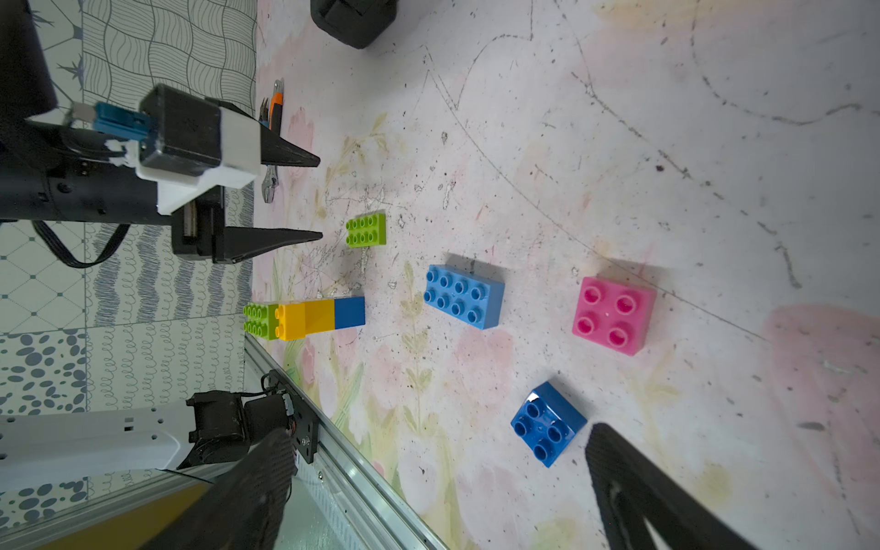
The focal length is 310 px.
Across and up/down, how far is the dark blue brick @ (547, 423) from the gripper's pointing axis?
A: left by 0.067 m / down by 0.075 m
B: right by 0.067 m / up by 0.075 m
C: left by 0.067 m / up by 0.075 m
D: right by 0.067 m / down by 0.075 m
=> D
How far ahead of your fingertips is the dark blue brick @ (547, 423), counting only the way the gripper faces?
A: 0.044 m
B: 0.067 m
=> B
